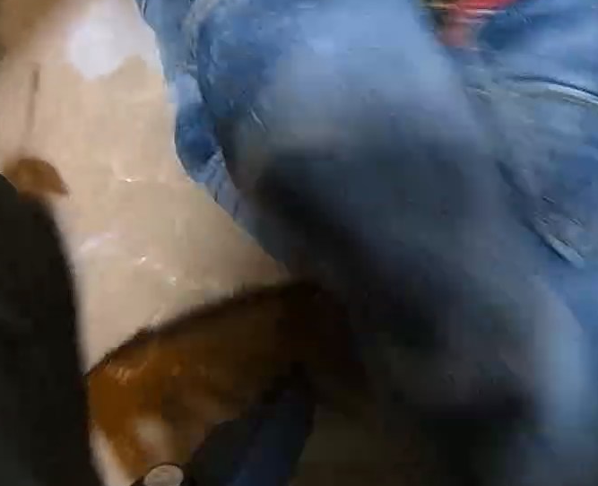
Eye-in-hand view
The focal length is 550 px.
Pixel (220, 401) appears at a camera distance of 144 mm.
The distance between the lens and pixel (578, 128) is 127 mm.
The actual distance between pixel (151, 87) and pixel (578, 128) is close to 141 mm.
